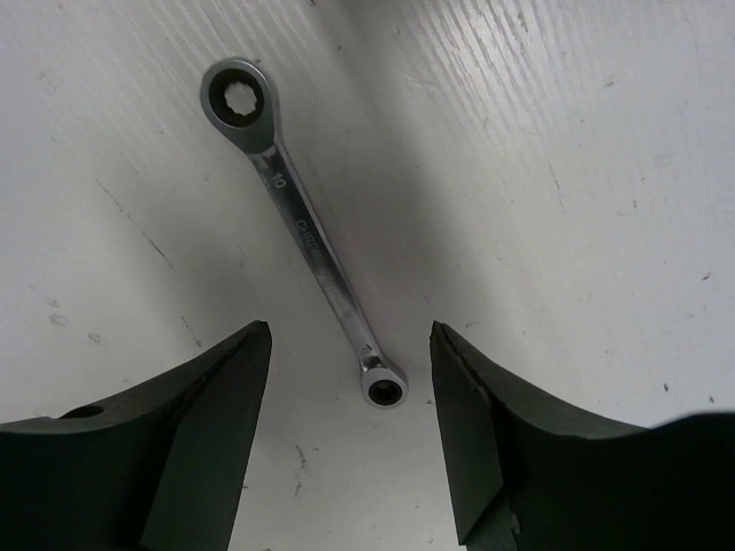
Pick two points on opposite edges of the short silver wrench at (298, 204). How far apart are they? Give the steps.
True span ≈ 13.5 cm
Edge pixels: (218, 61), (406, 396)
Span in the image = √((406 - 218)² + (396 - 61)²) = 384 px
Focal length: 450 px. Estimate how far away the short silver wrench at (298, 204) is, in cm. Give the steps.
Distance from the camera = focal length × true span / span in the image = 450 × 13.5 / 384 = 15.8 cm
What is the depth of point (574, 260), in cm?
16.0
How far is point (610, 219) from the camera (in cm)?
15.2
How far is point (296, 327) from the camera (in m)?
0.175
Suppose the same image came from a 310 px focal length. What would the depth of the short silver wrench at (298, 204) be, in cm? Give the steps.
Distance from the camera = focal length × true span / span in the image = 310 × 13.5 / 384 = 10.9 cm
